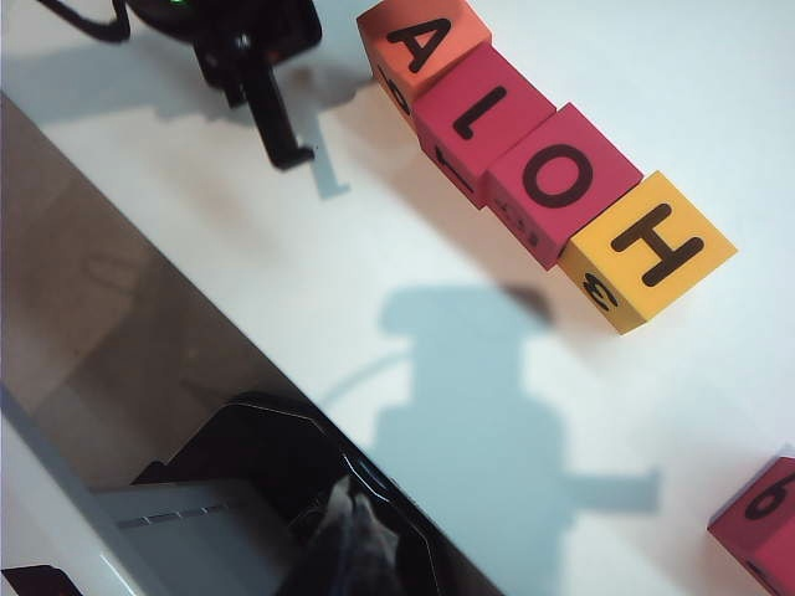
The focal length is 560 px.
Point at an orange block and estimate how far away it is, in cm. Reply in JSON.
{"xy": [415, 40], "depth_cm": 28.0}
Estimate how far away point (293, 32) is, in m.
0.24
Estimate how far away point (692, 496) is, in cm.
27.5
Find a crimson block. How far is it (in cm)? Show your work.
Pixel: (485, 106)
Edges: (437, 166), (525, 78)
Apparent span = √((525 - 437)² + (166 - 78)²) = 124 px
Real span ≈ 6.2 cm
Distance from the camera = focal length × real span / apparent span = 560 × 6.2 / 124 = 28.0 cm
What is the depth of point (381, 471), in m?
0.30
